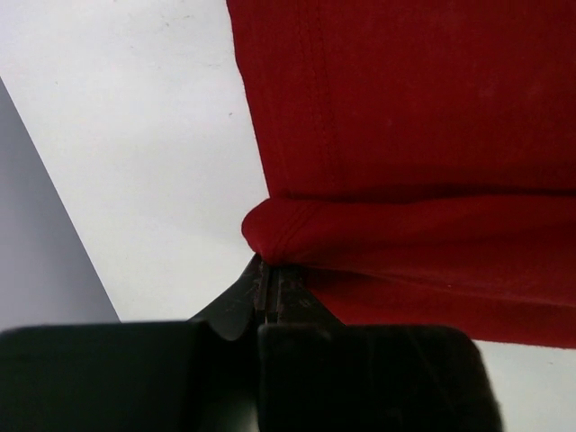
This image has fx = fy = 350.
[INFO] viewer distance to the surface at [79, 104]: 18.4 centimeters
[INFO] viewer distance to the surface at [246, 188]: 16.2 centimeters
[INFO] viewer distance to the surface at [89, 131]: 19.1 centimeters
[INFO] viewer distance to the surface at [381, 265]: 12.9 centimeters
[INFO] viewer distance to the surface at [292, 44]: 11.7 centimeters
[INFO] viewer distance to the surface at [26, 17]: 17.1 centimeters
